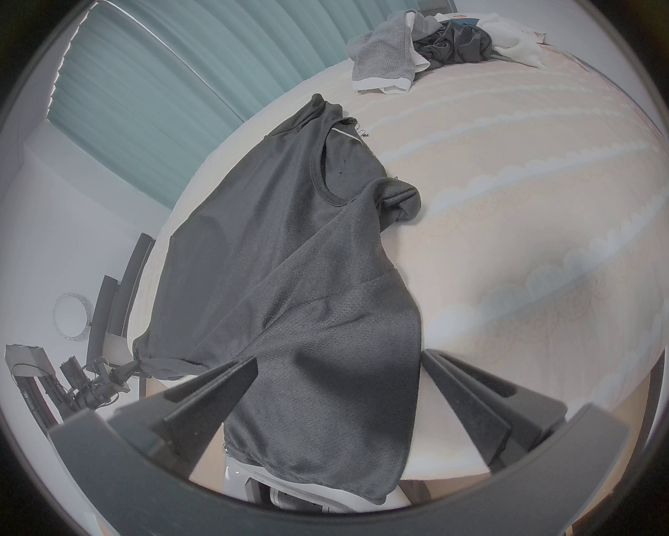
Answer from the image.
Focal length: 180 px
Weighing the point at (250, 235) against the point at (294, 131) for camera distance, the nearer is the point at (250, 235).
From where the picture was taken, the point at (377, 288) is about 10.0 centimeters away.
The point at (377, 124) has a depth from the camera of 18.4 centimeters.
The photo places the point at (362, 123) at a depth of 20.2 centimeters.
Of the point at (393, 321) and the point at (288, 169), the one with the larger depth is the point at (288, 169).
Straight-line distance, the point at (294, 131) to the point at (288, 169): 12.5 centimeters.
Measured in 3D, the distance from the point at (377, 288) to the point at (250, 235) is 16.5 centimeters.
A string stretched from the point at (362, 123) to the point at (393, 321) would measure 24.9 centimeters.
